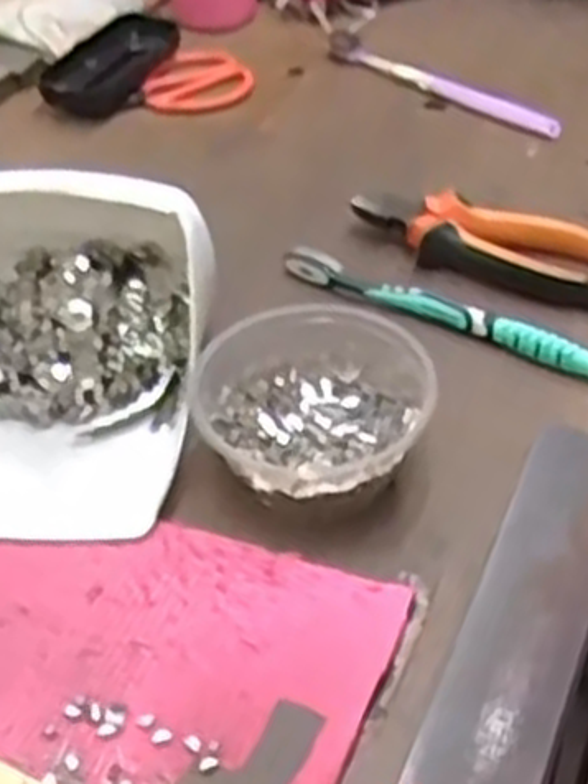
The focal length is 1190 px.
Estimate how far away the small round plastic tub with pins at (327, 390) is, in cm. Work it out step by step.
Edge pixels: (188, 398), (437, 398)
Actual size ≈ 11.3 cm
Apparent size = 437 − 188 = 249 px
Depth = focal length × actual size ÷ apparent size = 1190 × 11.3 ÷ 249 = 54.0 cm
